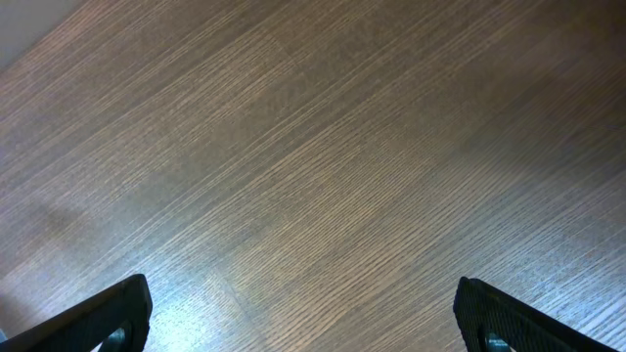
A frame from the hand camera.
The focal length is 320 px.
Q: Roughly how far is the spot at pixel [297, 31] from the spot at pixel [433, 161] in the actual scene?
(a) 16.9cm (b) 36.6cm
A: (a) 16.9cm
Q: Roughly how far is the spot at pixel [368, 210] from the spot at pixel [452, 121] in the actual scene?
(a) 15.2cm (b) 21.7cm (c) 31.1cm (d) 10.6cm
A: (d) 10.6cm
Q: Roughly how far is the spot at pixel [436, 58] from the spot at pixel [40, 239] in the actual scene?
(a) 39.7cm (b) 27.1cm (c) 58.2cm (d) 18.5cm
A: (a) 39.7cm
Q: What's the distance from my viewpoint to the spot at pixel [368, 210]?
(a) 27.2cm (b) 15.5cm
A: (a) 27.2cm
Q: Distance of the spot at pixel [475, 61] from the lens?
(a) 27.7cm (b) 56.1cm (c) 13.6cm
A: (a) 27.7cm
